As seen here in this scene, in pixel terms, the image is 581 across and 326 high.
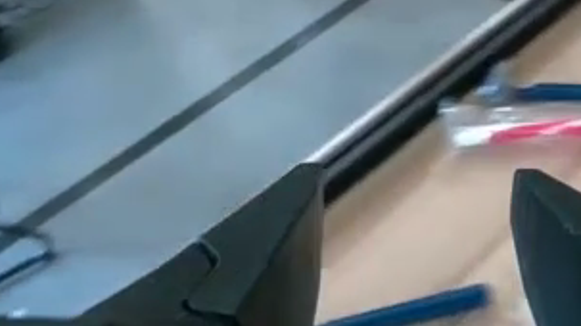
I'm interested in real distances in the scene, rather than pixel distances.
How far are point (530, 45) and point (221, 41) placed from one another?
6.006 ft

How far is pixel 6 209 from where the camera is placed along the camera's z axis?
6.279 ft

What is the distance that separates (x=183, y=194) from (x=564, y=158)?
1433 mm

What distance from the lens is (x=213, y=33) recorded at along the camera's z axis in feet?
7.318

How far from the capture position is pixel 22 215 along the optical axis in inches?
73.87

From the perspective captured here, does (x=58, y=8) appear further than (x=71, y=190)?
Yes

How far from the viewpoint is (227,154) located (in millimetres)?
1763

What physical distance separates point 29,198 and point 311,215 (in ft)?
6.502

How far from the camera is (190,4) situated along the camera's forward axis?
7.973ft

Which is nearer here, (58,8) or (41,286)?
(41,286)

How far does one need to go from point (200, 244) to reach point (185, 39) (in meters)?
2.259

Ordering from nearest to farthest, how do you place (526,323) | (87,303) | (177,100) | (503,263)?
(526,323) < (503,263) < (87,303) < (177,100)

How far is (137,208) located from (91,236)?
134 millimetres

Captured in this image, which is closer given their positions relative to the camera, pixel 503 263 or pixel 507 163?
pixel 503 263

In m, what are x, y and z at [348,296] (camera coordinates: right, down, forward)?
(0.032, 0.071, 0.342)

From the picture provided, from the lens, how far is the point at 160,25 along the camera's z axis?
93.90 inches

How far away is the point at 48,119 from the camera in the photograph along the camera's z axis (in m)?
2.181

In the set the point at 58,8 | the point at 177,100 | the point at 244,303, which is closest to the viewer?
the point at 244,303

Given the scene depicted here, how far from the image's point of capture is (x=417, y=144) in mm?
397

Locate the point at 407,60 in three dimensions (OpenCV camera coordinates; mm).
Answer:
(343, -299, 1775)

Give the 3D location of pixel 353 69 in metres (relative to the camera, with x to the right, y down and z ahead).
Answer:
(0.190, -0.277, 1.829)

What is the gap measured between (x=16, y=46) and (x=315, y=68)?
1426 millimetres

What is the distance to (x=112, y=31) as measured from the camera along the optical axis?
2.483 meters
